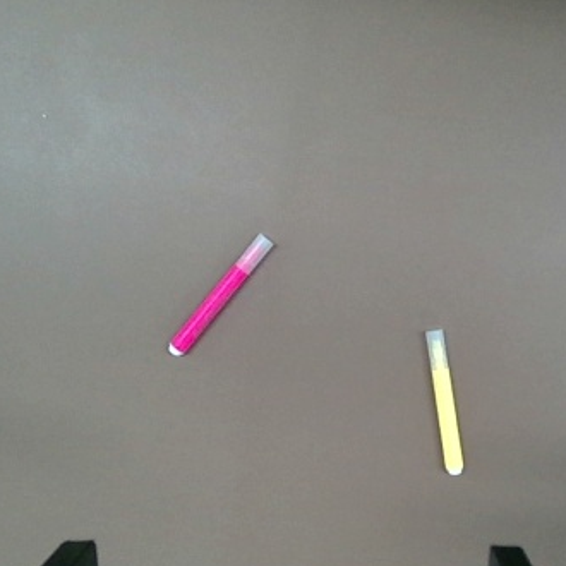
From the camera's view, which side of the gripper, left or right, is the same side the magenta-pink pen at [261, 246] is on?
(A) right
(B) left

B

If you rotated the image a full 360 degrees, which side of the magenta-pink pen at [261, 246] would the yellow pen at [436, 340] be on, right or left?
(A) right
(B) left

A

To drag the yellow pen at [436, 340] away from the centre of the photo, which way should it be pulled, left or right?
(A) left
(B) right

B

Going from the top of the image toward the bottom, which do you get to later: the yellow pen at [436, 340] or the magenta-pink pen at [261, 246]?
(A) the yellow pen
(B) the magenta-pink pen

A

